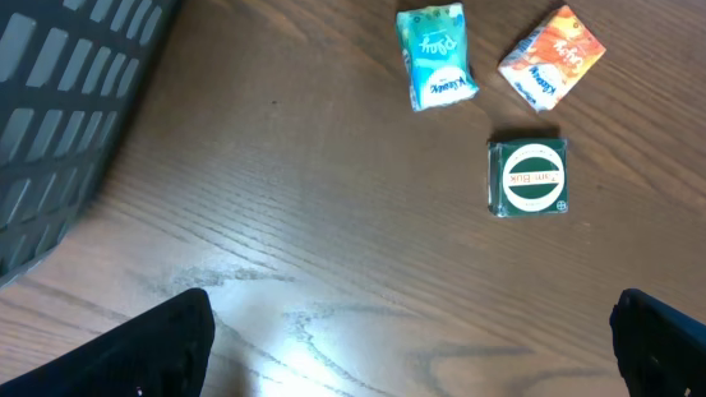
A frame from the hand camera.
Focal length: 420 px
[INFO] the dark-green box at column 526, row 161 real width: 6 cm
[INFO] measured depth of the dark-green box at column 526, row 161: 34 cm
